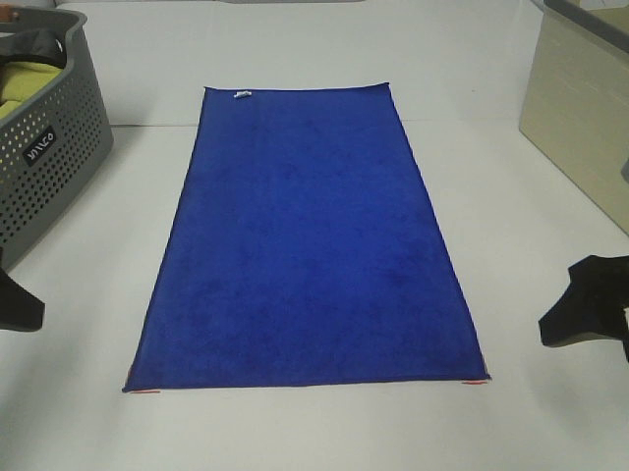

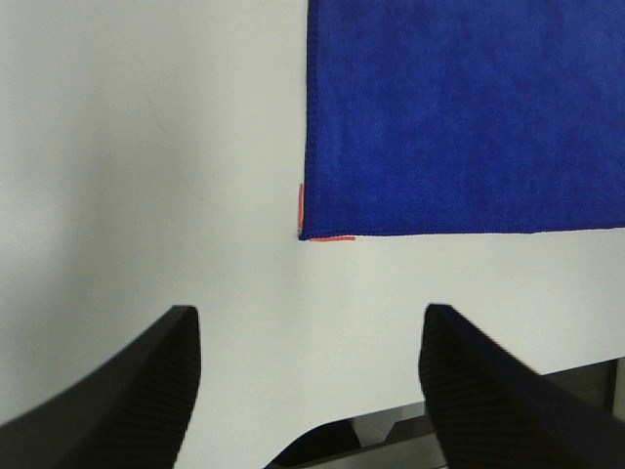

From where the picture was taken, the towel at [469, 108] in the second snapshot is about 30.6 centimetres away.
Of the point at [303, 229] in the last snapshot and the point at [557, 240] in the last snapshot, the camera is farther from the point at [557, 240] in the last snapshot.
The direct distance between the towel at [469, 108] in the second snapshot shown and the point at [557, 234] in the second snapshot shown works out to 11.6 centimetres.
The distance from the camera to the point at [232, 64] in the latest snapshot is 24.1 centimetres.
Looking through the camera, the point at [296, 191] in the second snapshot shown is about 25.5 centimetres away.
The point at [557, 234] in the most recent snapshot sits 34.4 centimetres from the camera.
